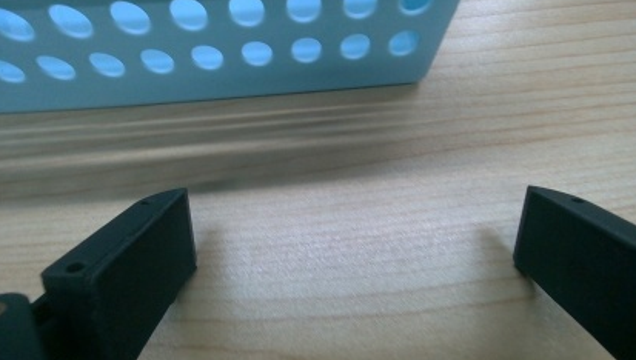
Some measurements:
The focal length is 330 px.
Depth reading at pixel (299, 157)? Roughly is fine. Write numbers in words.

eleven centimetres

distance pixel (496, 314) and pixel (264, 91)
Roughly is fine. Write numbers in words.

ten centimetres

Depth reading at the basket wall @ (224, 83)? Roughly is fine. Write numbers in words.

eleven centimetres

